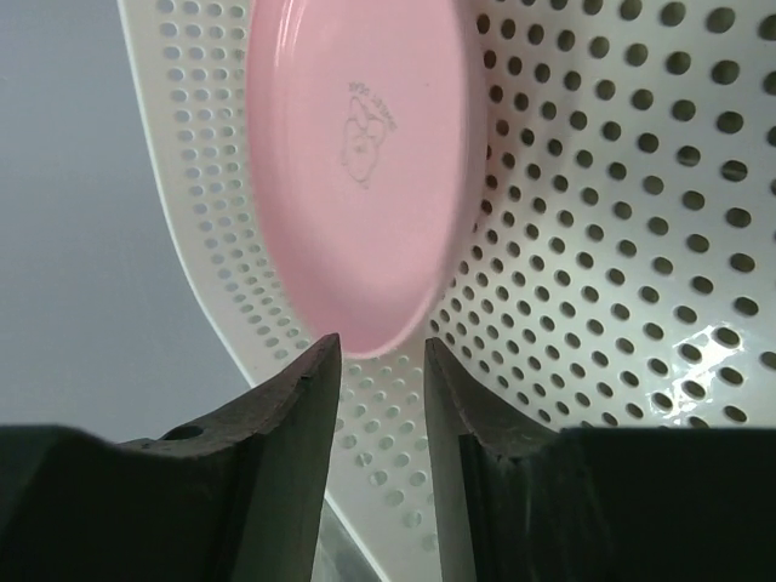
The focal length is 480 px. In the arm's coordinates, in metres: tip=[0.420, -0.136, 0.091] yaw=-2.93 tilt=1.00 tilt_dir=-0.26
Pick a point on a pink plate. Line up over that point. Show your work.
Pink plate: at (367, 133)
Going straight down, the gripper lands at: (535, 285)
Gap right in the image ≈ -0.108 m
Gap up in the image ≈ 0.044 m
Image right, in the arm's axes = (cos(yaw), sin(yaw)) = (cos(-2.93), sin(-2.93)) = (-0.978, -0.210)
Image up, in the arm's axes = (-sin(yaw), cos(yaw)) = (0.210, -0.978)
Move = gap right · image right + gap up · image up = -0.108 · (-0.978, -0.210) + 0.044 · (0.210, -0.978) = (0.115, -0.020) m
Goal = tip + move = (0.420, -0.136) + (0.115, -0.020) = (0.535, -0.156) m
Length of the move = √(0.115² + (-0.020)²) = 0.117 m
Lined up already (within 0.02 m)? 0.117 ≥ 0.02, so no
